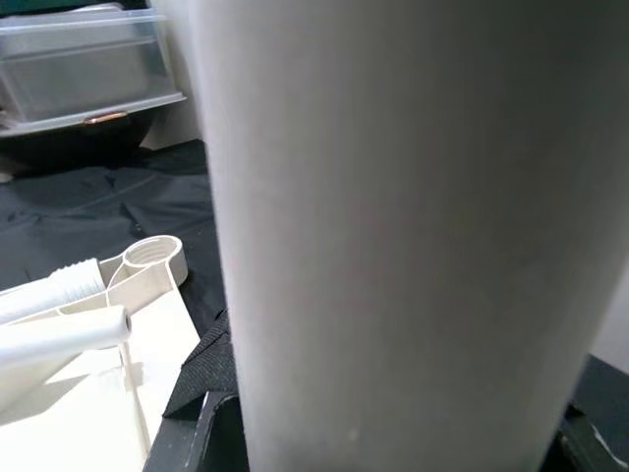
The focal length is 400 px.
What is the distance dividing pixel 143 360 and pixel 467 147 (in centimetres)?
27.6

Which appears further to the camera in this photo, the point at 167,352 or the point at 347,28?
the point at 167,352

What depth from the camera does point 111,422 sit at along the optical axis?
0.774ft

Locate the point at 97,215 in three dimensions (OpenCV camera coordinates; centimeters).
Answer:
(-26.9, -2.2, 50.3)

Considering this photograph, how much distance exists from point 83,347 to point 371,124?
24.1 cm

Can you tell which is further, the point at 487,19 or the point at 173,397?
the point at 173,397

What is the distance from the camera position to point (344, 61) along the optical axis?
40mm

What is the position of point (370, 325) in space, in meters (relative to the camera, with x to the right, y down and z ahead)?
(0.007, 0.011, 0.049)

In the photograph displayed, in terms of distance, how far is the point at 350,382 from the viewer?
0.172 ft

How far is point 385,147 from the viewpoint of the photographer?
41mm

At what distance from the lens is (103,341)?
0.744 feet

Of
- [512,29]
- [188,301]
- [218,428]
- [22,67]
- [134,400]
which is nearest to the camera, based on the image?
[512,29]

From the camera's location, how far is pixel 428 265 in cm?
4.5

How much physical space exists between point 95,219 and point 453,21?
53.8 centimetres

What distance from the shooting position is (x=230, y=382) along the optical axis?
0.07 metres

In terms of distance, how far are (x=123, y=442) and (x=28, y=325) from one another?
0.281 ft

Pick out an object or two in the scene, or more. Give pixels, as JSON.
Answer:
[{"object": "clear plastic box", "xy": [88, 69]}]

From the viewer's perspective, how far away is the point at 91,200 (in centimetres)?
54.5
